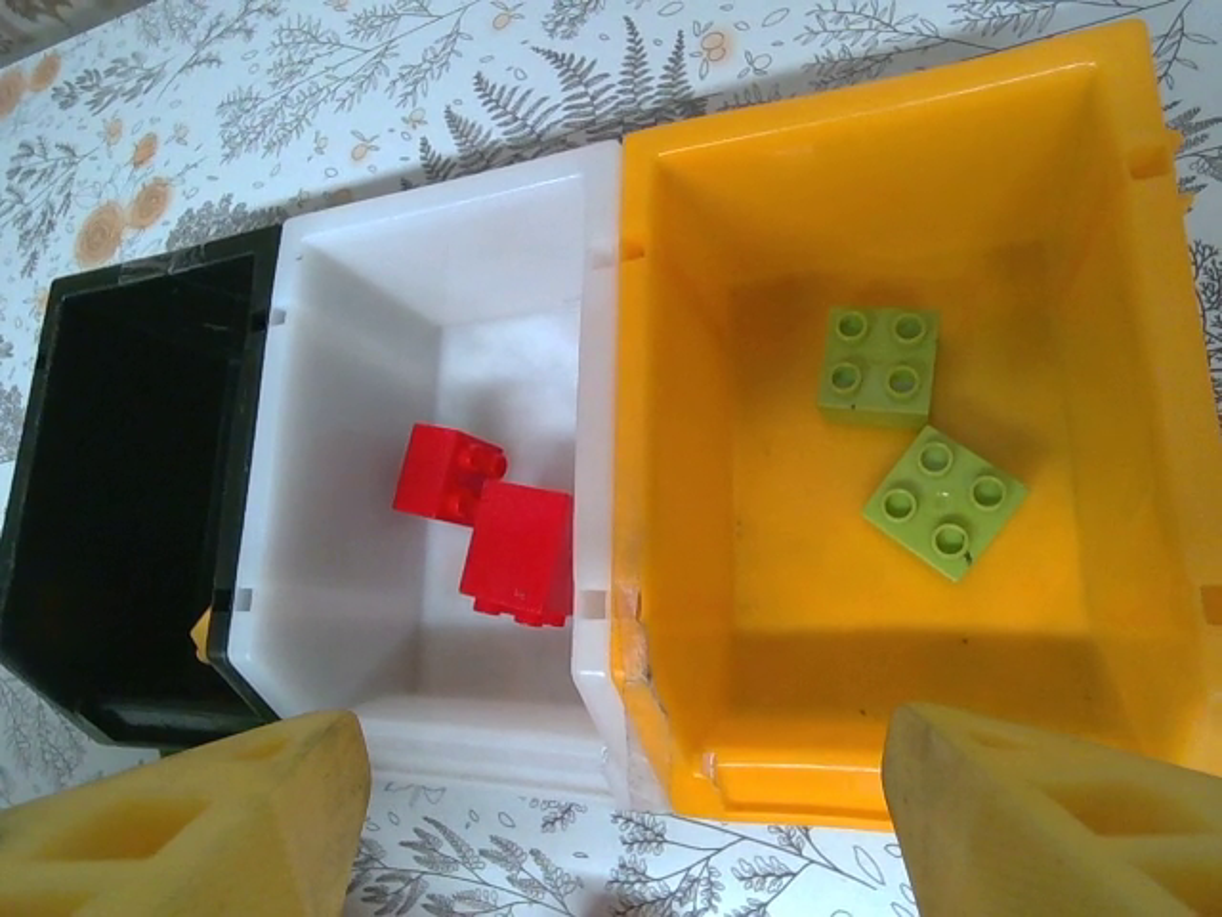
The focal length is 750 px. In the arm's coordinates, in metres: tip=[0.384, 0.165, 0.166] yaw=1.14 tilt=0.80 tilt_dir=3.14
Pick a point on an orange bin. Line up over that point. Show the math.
Orange bin: at (764, 633)
Spot straight below the gripper: (813, 695)
Gap right in the image ≈ -0.013 m
Gap up in the image ≈ 0.019 m
Image right, in the arm's axes = (cos(yaw), sin(yaw)) = (cos(1.14), sin(1.14)) = (0.418, 0.909)
Image up, in the arm's axes = (-sin(yaw), cos(yaw)) = (-0.909, 0.418)
Move = gap right · image right + gap up · image up = -0.013 · (0.418, 0.909) + 0.019 · (-0.909, 0.418) = (-0.023, -0.004) m
New position = tip + move = (0.384, 0.165) + (-0.023, -0.004) = (0.361, 0.161) m
Length of the move = √((-0.023)² + (-0.004)²) = 0.023 m
Lined up before the move (within 0.02 m)? 0.023 ≥ 0.02, so no
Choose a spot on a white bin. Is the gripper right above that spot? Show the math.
White bin: at (365, 325)
Spot straight below the gripper: (813, 695)
Gap right in the image ≈ -0.137 m
Gap up in the image ≈ 0.128 m
Image right, in the arm's axes = (cos(yaw), sin(yaw)) = (cos(1.14), sin(1.14)) = (0.418, 0.909)
Image up, in the arm's axes = (-sin(yaw), cos(yaw)) = (-0.909, 0.418)
Move = gap right · image right + gap up · image up = -0.137 · (0.418, 0.909) + 0.128 · (-0.909, 0.418) = (-0.174, -0.071) m
New position = tip + move = (0.384, 0.165) + (-0.174, -0.071) = (0.210, 0.094) m
Length of the move = √((-0.174)² + (-0.071)²) = 0.188 m
Lined up (within 0.02 m)? 0.188 ≥ 0.02, so no
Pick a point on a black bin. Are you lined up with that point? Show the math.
Black bin: at (134, 480)
Spot straight below the gripper: (813, 695)
Gap right in the image ≈ -0.262 m
Gap up in the image ≈ 0.086 m
Image right, in the arm's axes = (cos(yaw), sin(yaw)) = (cos(1.14), sin(1.14)) = (0.418, 0.909)
Image up, in the arm's axes = (-sin(yaw), cos(yaw)) = (-0.909, 0.418)
Move = gap right · image right + gap up · image up = -0.262 · (0.418, 0.909) + 0.086 · (-0.909, 0.418) = (-0.188, -0.202) m
New position = tip + move = (0.384, 0.165) + (-0.188, -0.202) = (0.196, -0.037) m
Length of the move = √((-0.188)² + (-0.202)²) = 0.276 m
Lined up (within 0.02 m)? 0.276 ≥ 0.02, so no
